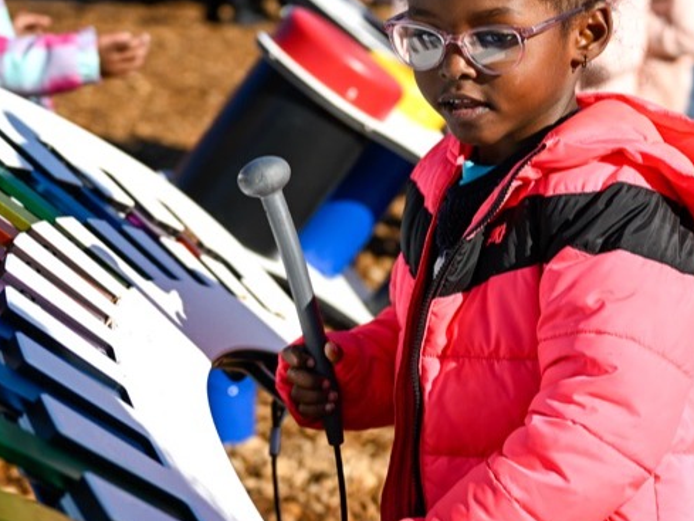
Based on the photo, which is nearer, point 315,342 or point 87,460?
point 87,460

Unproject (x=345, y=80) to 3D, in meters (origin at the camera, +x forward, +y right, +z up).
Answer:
(4.79, 0.00, 0.54)

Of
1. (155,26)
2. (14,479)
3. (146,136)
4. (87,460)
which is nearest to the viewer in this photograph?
(87,460)

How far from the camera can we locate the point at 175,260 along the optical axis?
2240 millimetres

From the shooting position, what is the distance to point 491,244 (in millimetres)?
1889

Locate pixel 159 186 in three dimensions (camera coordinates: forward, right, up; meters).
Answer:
(2.57, -0.30, 0.12)

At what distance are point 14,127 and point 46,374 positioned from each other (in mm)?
704

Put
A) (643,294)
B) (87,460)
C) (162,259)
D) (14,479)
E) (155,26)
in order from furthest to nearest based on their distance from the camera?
(155,26) > (14,479) > (162,259) > (643,294) > (87,460)

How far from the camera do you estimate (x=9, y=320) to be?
1.75 metres

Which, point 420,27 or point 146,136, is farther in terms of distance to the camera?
point 146,136

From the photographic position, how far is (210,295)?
2.15 meters

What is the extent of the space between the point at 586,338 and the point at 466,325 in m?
0.20

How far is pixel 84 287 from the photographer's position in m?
1.88

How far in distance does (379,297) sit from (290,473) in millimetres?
925

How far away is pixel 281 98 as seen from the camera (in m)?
4.89

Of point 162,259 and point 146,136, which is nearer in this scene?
point 162,259

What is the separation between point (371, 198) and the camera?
16.1 feet

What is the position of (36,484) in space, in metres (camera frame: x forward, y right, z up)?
(1.45, -0.28, -0.20)

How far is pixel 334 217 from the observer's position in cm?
490

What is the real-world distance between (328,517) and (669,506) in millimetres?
2448

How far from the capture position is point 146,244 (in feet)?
7.29

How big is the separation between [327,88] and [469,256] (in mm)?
2942

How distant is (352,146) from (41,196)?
9.20ft
